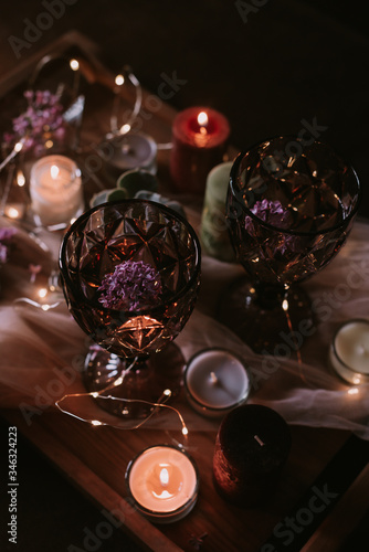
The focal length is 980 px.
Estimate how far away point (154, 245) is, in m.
0.627
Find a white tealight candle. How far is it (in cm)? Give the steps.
Position in the image: (162, 484)
Edge pixels: (153, 447), (174, 520)
Size in the image = sqrt((174 - 153)^2 + (520 - 447)^2) = 76 px
Actual size ≈ 4.9 cm
Depth = focal length * actual size / size in the image = 980 * 4.9 / 76 = 63.2 cm
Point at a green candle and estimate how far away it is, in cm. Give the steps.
Position in the image: (217, 214)
Edge pixels: (215, 257), (218, 165)
Size in the image = sqrt((218 - 215)^2 + (257 - 165)^2) = 92 px
Actual size ≈ 6.7 cm
Depth = focal length * actual size / size in the image = 980 * 6.7 / 92 = 71.4 cm
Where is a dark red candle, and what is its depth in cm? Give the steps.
Position in the image: (250, 454)
Edge pixels: (236, 505), (262, 406)
Size in the image = sqrt((262 - 236)^2 + (505 - 406)^2) = 102 px
Actual size ≈ 6.1 cm
Depth = focal length * actual size / size in the image = 980 * 6.1 / 102 = 58.6 cm
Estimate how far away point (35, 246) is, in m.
0.731
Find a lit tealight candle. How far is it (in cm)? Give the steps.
Position in the image: (197, 147)
Edge pixels: (185, 191), (207, 107)
Size in the image = sqrt((207 - 185)^2 + (191 - 107)^2) = 87 px
Actual size ≈ 6.6 cm
Depth = focal length * actual size / size in the image = 980 * 6.6 / 87 = 74.3 cm
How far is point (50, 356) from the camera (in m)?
0.668
